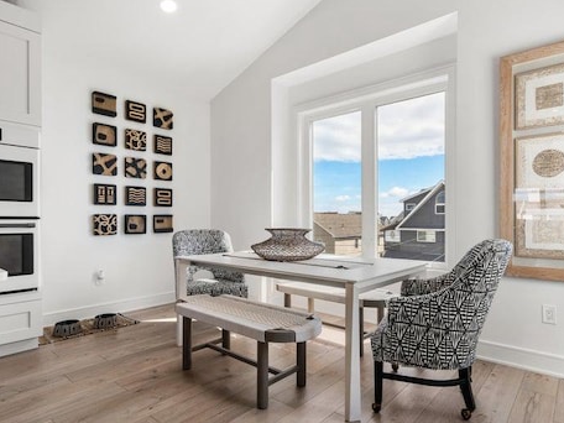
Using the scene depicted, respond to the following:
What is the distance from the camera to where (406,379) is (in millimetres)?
1917

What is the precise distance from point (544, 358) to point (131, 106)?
4.28 metres

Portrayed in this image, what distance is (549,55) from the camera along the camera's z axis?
92.9 inches

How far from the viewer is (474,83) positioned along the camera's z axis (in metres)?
2.71

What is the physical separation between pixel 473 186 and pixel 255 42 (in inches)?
108

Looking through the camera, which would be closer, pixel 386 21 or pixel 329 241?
pixel 386 21

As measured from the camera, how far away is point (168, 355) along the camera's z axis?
9.42 feet

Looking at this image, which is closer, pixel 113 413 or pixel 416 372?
pixel 113 413

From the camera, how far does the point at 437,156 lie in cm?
336

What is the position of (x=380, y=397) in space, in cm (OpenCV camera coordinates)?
(51, 97, 194)

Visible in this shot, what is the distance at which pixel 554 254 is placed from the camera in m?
2.32

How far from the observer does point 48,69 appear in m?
3.78

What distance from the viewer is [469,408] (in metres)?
1.86

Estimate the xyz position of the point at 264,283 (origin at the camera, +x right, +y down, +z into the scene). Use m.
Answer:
(-0.19, 0.81, 4.31)

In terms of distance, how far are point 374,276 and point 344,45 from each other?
2.51 m

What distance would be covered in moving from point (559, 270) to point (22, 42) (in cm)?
400

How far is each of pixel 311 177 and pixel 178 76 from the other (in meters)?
1.84

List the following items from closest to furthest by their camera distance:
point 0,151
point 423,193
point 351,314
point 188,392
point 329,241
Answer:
point 351,314, point 188,392, point 0,151, point 423,193, point 329,241

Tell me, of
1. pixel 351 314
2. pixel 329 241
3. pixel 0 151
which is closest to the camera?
pixel 351 314

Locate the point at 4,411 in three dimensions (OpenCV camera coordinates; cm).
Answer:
(-143, 104, 209)

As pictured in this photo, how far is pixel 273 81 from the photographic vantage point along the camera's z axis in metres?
4.33

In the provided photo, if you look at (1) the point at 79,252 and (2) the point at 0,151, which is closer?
(2) the point at 0,151

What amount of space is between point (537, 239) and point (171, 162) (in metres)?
3.74
